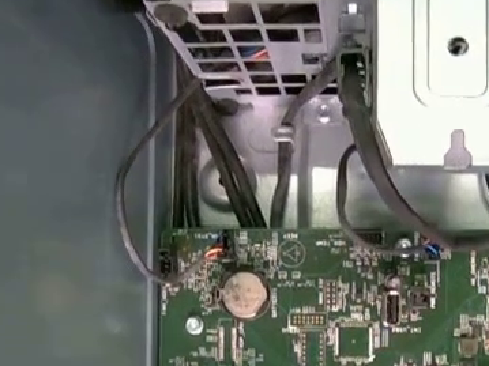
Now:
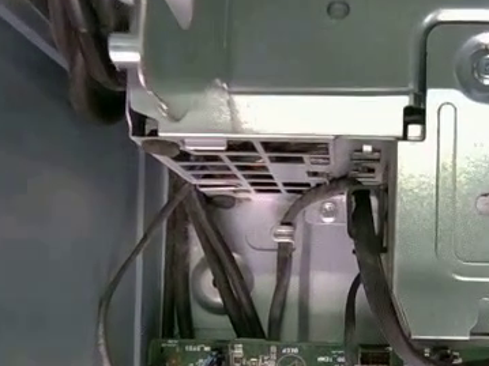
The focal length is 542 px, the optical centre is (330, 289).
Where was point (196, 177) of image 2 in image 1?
[203, 68]
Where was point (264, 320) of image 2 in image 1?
[267, 214]
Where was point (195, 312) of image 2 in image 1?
[203, 210]
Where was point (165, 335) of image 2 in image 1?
[175, 226]
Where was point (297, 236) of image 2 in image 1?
[296, 137]
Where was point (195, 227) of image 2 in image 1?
[202, 129]
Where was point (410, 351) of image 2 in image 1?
[395, 195]
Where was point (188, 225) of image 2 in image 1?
[196, 128]
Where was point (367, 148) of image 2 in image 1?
[352, 9]
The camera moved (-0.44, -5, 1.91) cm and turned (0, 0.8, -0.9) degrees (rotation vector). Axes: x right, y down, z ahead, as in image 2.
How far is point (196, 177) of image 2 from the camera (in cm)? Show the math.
Match in image 1: (203, 68)
Lens distortion: small
Without the rotation = (203, 68) rotated by (0, -0.8, 0.9) degrees = (198, 65)
Shift in y = 65 − 177 = -112 px
Pixels from centre = 65 − 289 = -224 px
Depth = (focal length × move down − pixels from centre × move ahead) / shift = (542 × (-5) − (-224) × 1.91) / (-112) = (-2710 − (-427.84)) / (-112) = -2282.16 / (-112) = 20.4 cm
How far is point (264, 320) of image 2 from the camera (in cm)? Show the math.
Match in image 1: (267, 214)
Lens distortion: small
Without the rotation = (267, 214) rotated by (0, -0.8, 0.9) degrees = (261, 213)
Shift in y = 213 − 320 = -107 px
Pixels from centre = 213 − 289 = -76 px
Depth = (focal length × move down − pixels from centre × move ahead) / shift = (542 × (-5) − (-76) × 1.91) / (-107) = (-2710 − (-145.16)) / (-107) = -2564.84 / (-107) = 24.0 cm
